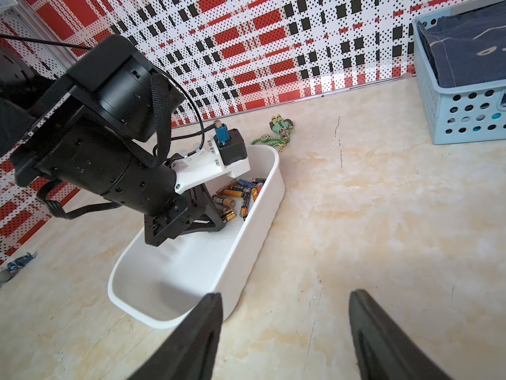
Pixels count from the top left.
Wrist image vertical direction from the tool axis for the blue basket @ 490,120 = up
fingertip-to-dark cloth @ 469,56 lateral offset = 23.8 centimeters right
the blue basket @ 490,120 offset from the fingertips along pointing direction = 20.6 centimeters
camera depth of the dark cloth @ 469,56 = 27.3 centimeters
